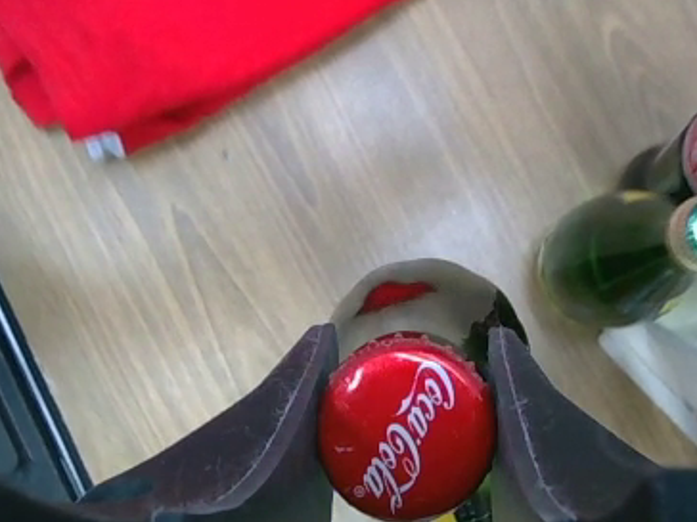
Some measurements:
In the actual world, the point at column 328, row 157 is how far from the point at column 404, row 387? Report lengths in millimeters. 349 mm
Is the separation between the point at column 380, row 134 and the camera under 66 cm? yes
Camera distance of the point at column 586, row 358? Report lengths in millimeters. 429 mm
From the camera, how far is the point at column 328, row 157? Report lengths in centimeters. 44.6 cm
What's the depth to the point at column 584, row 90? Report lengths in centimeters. 44.2 cm
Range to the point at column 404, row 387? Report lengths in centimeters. 10.7 cm
